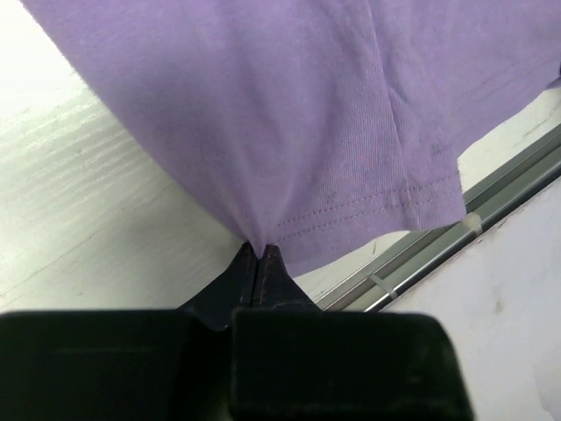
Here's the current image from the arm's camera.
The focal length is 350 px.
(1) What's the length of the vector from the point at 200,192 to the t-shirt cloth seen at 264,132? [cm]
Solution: roughly 3 cm
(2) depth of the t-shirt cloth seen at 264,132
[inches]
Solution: roughly 5 in
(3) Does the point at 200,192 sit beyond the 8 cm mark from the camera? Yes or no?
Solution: yes
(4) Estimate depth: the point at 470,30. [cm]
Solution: roughly 14 cm
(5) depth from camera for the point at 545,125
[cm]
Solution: roughly 19 cm
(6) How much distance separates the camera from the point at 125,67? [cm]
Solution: roughly 10 cm
